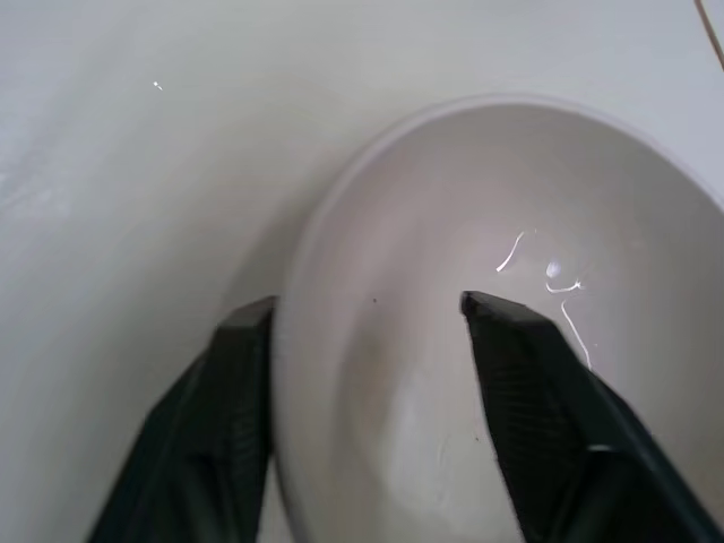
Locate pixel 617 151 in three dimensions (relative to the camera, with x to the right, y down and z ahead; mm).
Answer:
(66, -30, 111)

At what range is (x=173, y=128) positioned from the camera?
13.1 centimetres

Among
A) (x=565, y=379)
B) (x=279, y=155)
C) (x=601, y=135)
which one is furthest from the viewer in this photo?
(x=279, y=155)

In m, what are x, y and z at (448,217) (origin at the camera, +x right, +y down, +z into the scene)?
(0.025, -0.015, 0.122)

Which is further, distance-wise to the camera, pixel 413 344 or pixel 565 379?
pixel 413 344

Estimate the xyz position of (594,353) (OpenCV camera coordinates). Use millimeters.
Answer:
(75, 26, 139)

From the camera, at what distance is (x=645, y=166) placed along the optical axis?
0.369 ft

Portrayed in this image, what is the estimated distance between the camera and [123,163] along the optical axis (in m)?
0.124

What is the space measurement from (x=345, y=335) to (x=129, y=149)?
0.265 feet

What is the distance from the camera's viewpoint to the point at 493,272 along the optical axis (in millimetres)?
131

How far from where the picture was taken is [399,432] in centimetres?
11.6

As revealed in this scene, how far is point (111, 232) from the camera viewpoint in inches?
4.69

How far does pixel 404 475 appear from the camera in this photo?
11.4cm

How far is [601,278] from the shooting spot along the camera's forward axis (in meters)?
0.135

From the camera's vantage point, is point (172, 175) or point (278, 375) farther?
point (172, 175)

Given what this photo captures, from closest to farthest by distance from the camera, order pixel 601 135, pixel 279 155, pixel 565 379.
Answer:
pixel 565 379 → pixel 601 135 → pixel 279 155

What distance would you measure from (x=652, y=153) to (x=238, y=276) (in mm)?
110

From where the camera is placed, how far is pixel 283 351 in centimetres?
8.3

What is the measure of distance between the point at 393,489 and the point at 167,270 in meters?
0.082

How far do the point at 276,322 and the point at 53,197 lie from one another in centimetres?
8.0

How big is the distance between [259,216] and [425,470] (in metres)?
0.082
